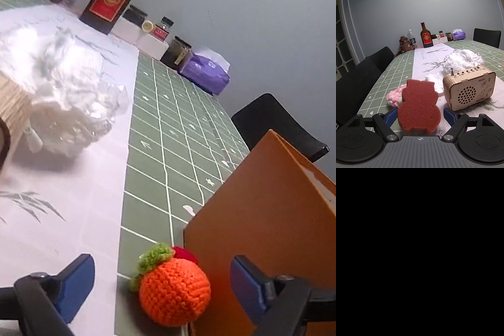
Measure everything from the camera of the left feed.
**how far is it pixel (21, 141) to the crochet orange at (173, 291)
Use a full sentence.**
A straight line from pixel (21, 141) to the crochet orange at (173, 291) would be 16.8 cm long.

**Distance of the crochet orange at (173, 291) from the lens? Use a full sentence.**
The distance between the camera and the crochet orange at (173, 291) comes out to 16.7 cm.

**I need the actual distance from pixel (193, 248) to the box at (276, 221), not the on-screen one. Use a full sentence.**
A string stretched from pixel (193, 248) to the box at (276, 221) would measure 9.1 cm.

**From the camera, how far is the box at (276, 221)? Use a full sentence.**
Measured from the camera, the box at (276, 221) is 18.0 cm away.

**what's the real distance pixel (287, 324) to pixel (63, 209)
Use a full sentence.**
The direct distance between pixel (287, 324) and pixel (63, 209) works out to 17.8 cm.

